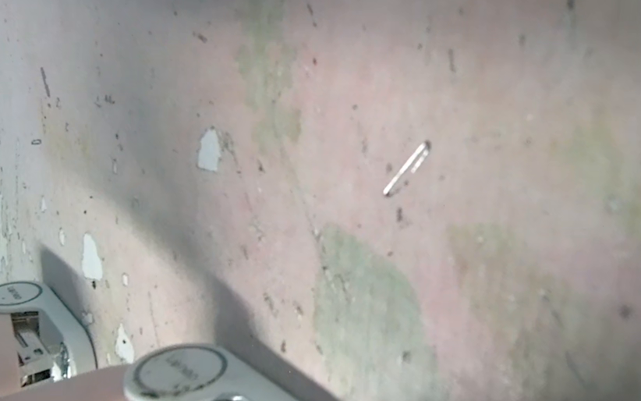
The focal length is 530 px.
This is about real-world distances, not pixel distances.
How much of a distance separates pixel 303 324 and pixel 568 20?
7.6cm

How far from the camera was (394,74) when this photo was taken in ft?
0.286

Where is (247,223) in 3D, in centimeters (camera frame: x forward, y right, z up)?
(12.6, -1.6, -0.5)

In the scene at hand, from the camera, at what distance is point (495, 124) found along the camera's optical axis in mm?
74

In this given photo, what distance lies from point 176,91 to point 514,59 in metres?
0.097

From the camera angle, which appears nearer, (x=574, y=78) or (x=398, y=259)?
(x=574, y=78)

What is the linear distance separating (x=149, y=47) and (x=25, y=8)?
0.363ft

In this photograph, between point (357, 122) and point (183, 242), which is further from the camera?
point (183, 242)

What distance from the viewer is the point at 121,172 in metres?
0.177

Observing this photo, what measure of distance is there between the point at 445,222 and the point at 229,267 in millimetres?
68

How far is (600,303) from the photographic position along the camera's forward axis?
66mm

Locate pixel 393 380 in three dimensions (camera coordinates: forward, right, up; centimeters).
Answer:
(9.6, 1.4, -3.1)

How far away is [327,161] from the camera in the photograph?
102 mm

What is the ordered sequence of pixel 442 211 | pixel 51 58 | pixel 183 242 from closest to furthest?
pixel 442 211 → pixel 183 242 → pixel 51 58

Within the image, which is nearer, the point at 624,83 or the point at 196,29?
the point at 624,83

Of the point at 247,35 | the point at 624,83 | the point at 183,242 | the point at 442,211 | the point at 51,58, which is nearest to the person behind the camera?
the point at 624,83

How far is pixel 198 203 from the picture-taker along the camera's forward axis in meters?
0.142

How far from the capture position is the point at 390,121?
89mm

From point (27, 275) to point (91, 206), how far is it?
110mm

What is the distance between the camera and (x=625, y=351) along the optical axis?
6.4 centimetres

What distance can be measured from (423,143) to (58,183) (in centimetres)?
18.7

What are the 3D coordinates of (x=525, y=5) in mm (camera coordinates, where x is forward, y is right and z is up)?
(69, 28, 24)

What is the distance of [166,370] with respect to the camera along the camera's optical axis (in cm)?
13.2
